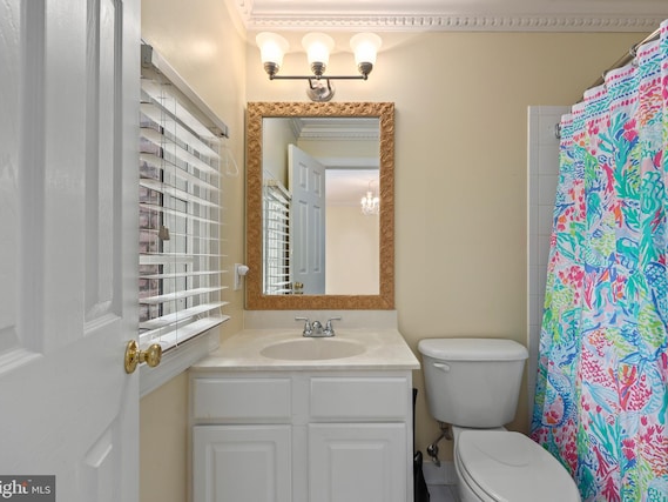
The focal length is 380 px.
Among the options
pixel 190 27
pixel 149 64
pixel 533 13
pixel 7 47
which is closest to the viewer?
pixel 7 47

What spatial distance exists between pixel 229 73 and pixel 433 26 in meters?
1.05

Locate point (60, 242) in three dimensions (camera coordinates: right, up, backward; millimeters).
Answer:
(-355, 11, -513)

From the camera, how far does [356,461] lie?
136 centimetres

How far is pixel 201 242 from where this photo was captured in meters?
1.38

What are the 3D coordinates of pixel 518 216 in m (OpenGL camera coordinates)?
(0.94, 0.17, -1.92)

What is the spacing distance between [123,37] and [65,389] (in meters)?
0.60

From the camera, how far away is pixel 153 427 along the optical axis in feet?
3.73

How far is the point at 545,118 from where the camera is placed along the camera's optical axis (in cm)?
190

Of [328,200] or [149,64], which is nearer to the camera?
[149,64]

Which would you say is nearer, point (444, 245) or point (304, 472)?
point (304, 472)

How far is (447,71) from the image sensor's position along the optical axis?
6.35 ft

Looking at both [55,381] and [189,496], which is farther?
[189,496]

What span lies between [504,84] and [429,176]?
615 millimetres

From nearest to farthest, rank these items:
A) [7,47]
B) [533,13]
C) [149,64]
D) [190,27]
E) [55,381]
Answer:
1. [7,47]
2. [55,381]
3. [149,64]
4. [190,27]
5. [533,13]

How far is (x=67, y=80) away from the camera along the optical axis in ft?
1.75

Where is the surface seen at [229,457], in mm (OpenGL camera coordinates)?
(-366, -727, -1364)

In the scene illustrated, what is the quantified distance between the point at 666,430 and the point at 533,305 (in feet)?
2.68

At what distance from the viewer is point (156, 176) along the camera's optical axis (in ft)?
3.47

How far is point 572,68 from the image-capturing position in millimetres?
1913

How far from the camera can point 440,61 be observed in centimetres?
194

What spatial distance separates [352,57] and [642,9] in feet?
4.83

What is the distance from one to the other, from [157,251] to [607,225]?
1.55 m
